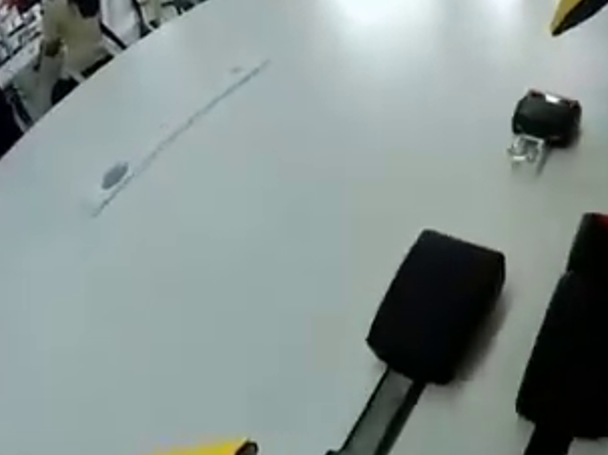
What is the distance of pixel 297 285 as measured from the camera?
0.843 ft

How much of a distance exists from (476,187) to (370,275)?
97 mm

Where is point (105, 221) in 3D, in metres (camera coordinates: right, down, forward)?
(-0.191, -0.007, 0.373)

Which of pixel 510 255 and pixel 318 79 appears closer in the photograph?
pixel 510 255

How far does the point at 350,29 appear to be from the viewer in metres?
0.53

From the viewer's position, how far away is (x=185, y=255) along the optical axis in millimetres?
305

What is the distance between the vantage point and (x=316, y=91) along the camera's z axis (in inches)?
16.36

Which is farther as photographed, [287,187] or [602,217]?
[287,187]

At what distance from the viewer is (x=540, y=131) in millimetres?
277

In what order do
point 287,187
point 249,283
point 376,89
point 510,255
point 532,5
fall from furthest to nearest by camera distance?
point 532,5 > point 376,89 > point 287,187 > point 249,283 > point 510,255

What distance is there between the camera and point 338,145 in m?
0.34

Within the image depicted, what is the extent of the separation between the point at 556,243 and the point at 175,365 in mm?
244

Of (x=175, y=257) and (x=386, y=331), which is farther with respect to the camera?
(x=175, y=257)

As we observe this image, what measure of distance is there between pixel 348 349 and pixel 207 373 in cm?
8.5

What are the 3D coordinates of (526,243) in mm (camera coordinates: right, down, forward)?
(131, 9, 226)

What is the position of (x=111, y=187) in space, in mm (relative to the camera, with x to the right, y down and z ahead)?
(-204, -41, 411)

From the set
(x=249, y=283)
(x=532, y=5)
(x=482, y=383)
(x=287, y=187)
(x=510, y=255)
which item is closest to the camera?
(x=482, y=383)

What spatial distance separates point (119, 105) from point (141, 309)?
399 mm

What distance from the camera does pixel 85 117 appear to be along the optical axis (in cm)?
59.2

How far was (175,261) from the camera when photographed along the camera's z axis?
0.30 metres

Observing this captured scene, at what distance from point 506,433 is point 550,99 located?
0.26 metres

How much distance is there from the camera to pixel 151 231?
1.109 ft

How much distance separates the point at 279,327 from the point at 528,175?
194mm
